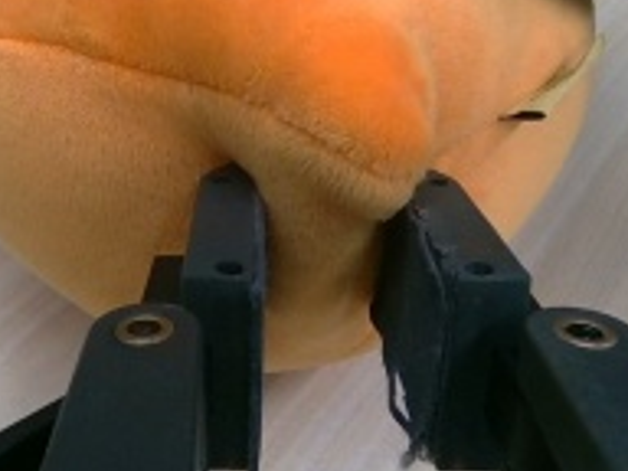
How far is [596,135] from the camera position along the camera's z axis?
0.244 m

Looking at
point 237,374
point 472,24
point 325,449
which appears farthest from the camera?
point 325,449

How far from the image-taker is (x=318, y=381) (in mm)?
172

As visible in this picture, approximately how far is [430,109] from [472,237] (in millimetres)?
18

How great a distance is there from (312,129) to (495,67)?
0.109ft

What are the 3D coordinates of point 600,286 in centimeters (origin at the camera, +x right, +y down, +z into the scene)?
(8.1, 1.4, 20.9)

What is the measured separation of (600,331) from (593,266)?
0.491ft

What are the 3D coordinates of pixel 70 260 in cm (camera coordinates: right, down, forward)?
(-3.6, 0.4, 10.3)

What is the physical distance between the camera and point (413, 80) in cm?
8.7

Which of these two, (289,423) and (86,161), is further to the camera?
(289,423)

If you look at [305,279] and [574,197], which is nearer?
[305,279]

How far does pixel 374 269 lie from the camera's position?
3.89 inches

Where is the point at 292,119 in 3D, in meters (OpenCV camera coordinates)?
(-0.003, -0.014, 0.084)

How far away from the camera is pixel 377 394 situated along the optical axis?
17.4 cm

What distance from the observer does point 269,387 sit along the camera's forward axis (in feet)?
0.552

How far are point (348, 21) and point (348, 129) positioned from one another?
1.3 cm

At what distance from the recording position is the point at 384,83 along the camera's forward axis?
8.4cm

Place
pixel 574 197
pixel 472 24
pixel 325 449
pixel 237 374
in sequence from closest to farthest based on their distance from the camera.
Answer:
pixel 237 374
pixel 472 24
pixel 325 449
pixel 574 197

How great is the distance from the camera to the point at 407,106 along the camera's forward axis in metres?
0.085

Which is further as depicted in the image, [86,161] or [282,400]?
[282,400]

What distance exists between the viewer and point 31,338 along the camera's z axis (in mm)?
159

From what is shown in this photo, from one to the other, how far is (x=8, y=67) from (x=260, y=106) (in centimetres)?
3.4
